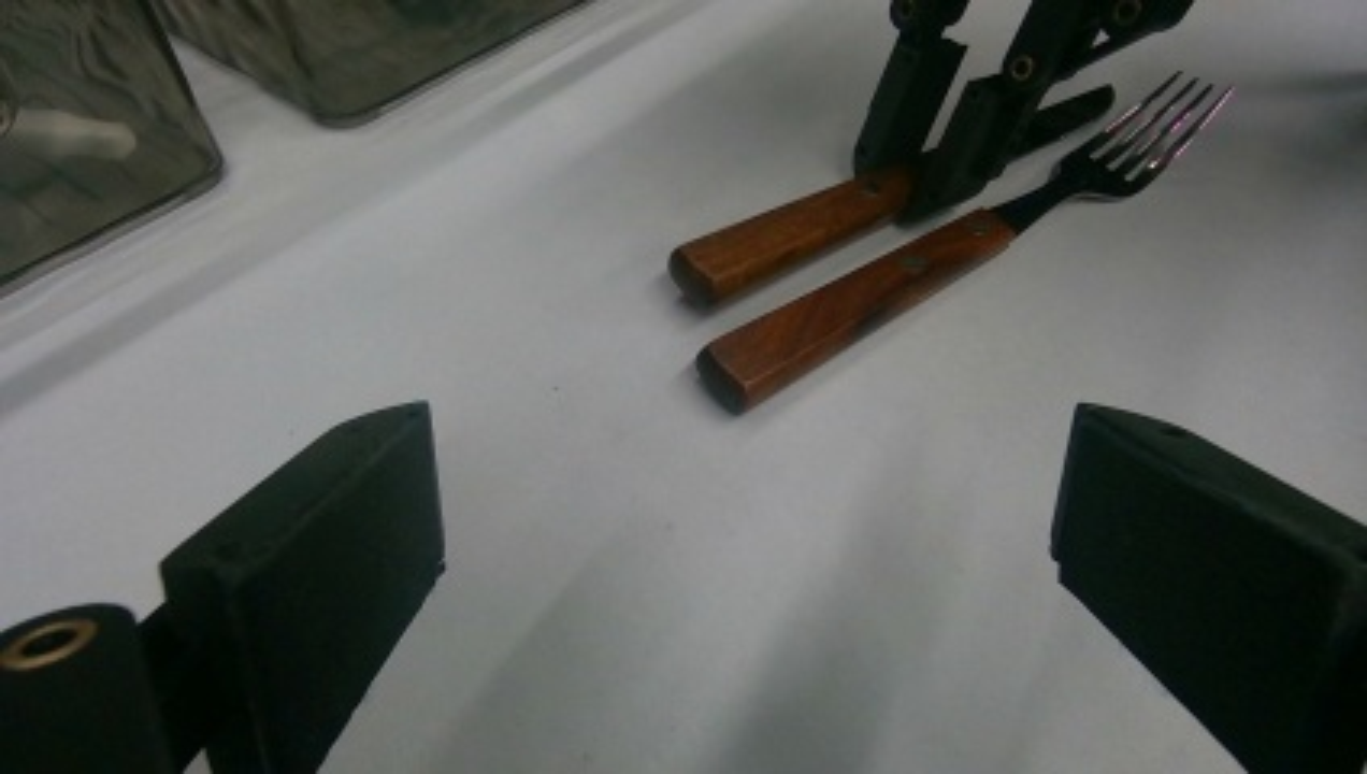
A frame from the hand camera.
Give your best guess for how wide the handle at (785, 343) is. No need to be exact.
15 mm

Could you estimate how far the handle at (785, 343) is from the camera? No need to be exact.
158 mm

